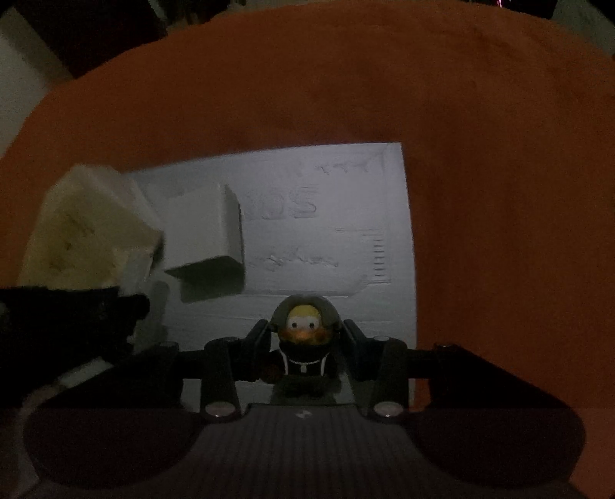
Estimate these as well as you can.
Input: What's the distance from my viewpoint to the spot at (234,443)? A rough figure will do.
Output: 47 mm
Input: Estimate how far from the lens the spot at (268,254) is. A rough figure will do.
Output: 237 mm
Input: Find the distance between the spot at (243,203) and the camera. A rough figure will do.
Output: 261 mm
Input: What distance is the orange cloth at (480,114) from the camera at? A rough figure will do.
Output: 247 mm
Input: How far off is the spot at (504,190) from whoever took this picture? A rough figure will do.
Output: 221 mm
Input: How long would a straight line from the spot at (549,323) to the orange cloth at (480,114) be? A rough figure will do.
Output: 230 mm
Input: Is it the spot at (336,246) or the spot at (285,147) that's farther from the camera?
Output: the spot at (285,147)
